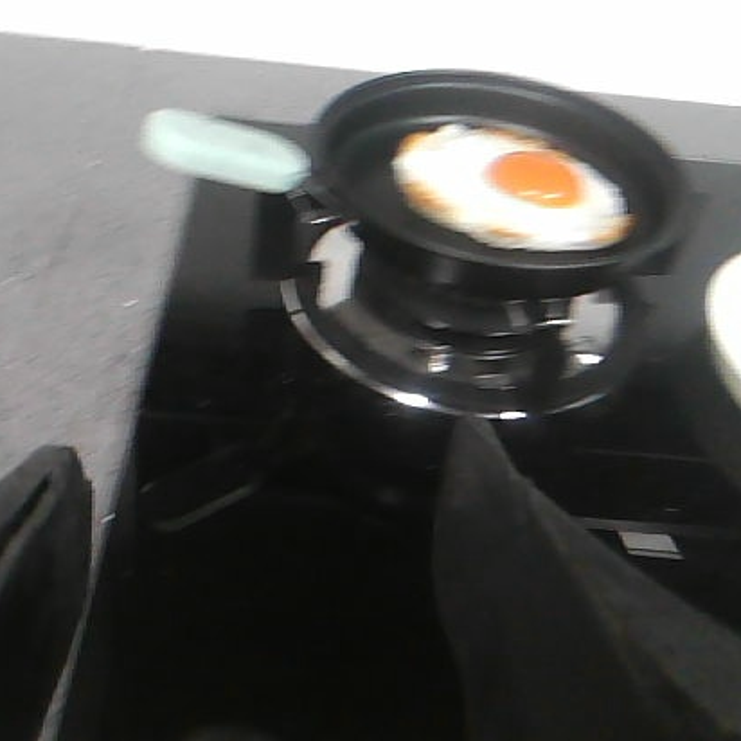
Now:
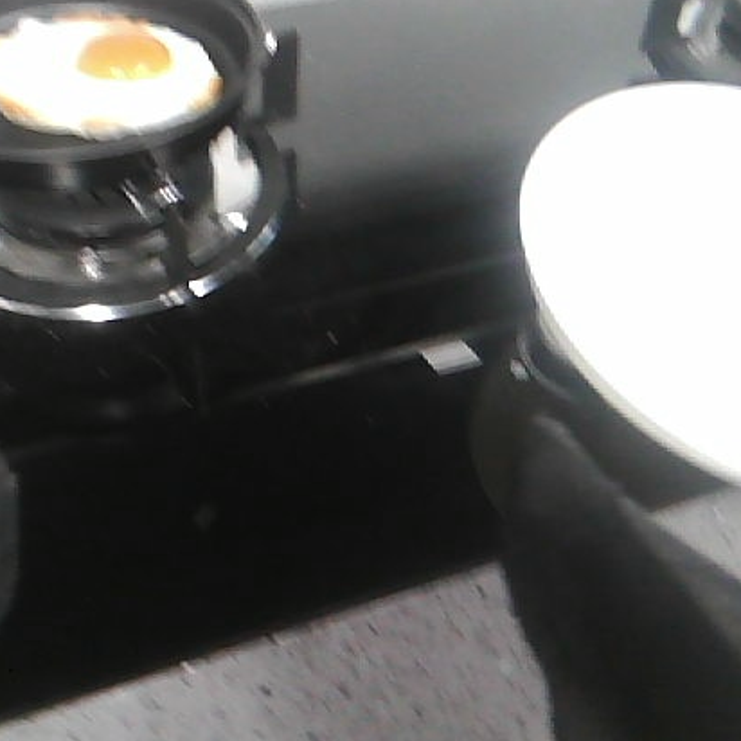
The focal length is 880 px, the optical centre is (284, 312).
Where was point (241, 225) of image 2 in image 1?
[594, 360]
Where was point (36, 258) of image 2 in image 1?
[385, 335]
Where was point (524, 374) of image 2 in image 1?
out of view
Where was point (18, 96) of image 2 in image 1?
[427, 187]
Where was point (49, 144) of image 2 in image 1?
[445, 239]
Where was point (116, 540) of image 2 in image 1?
[420, 642]
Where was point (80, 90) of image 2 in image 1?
[484, 196]
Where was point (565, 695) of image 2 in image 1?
on the gripper
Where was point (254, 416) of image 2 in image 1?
hidden
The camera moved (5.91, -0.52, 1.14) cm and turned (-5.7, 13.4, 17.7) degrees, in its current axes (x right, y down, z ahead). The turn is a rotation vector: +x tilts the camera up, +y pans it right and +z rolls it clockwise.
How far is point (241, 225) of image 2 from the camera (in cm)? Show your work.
Match in image 1: (594, 360)
Lens distortion: small
With the camera's turn undone = (594, 360) rotated by (5.7, -13.4, -17.7) degrees = (367, 212)
Disparity in x = 367 − 241 = 126 px
Pixels from centre = 367 − 284 = 83 px
Depth = (focal length × move right − pixels from centre × move ahead) ÷ disparity = (880 × 5.91 − 83 × 1.14) ÷ 126 = (5200.8 − 94.62) ÷ 126 = 5106.18 ÷ 126 = 40.5 cm
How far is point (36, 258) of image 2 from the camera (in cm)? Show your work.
Match in image 1: (385, 335)
Lens distortion: small
With the camera's turn undone = (385, 335) rotated by (5.7, -13.4, -17.7) degrees = (170, 248)
Disparity in x = 170 − 36 = 134 px
Pixels from centre = 170 − 284 = -114 px
Depth = (focal length × move right − pixels from centre × move ahead) ÷ disparity = (880 × 5.91 − (-114) × 1.14) ÷ 134 = (5200.8 − (-129.96)) ÷ 134 = 5330.76 ÷ 134 = 39.8 cm
